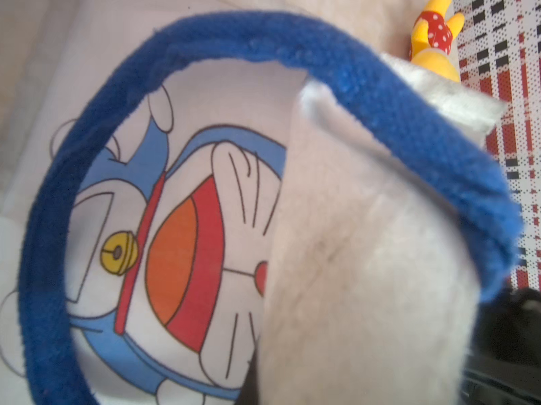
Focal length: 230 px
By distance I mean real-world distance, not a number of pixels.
distance pixel (9,386) to pixel (124,160): 5 in.
further back: pixel (25,384) or pixel (523,134): Pixel (523,134).
depth at pixel (78,356): 5 in.
range to pixel (9,386): 5 in.
